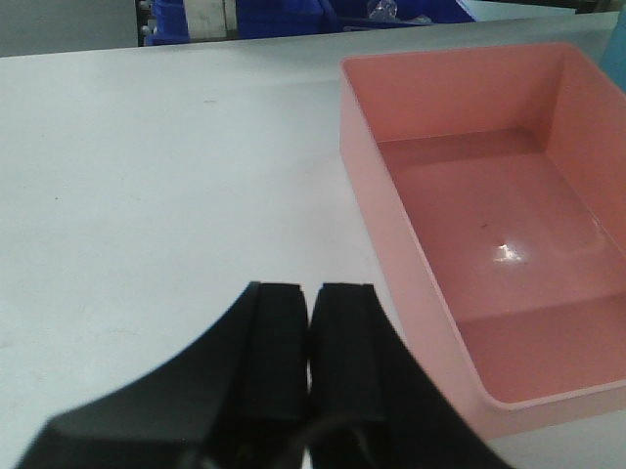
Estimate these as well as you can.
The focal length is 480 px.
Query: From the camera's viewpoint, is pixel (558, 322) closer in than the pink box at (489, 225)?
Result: Yes.
